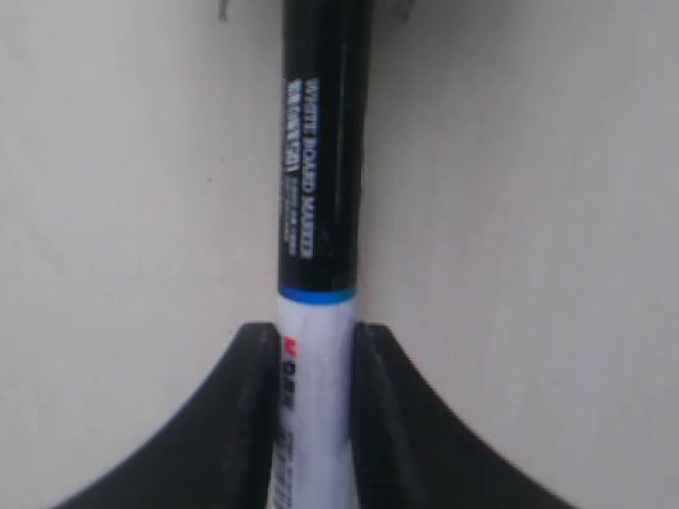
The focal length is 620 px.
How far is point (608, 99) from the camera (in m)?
0.12
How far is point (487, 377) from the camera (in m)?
0.14
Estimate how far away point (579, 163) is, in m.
0.12
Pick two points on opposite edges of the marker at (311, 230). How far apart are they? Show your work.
Real span ≈ 1.3 cm
Opposite edges: (280, 230), (357, 232)
Apparent span = √((357 − 280)² + (232 − 230)²) = 77 px
